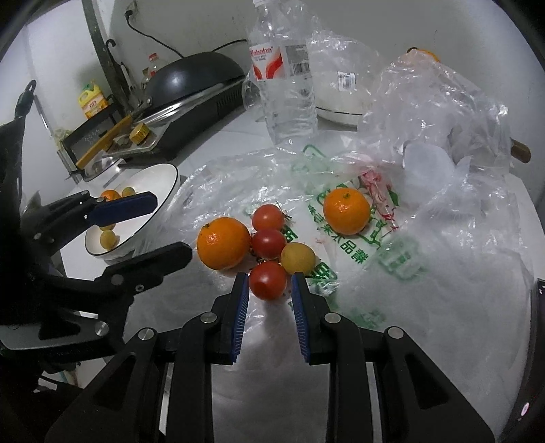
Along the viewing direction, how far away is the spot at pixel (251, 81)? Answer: 0.331 m
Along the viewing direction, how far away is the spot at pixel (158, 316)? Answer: 0.153 m
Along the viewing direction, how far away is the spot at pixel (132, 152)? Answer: 0.323 m
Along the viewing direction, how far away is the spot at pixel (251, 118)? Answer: 0.423 m
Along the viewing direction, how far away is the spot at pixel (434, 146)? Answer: 0.122 m
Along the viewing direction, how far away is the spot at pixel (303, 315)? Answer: 0.083 m
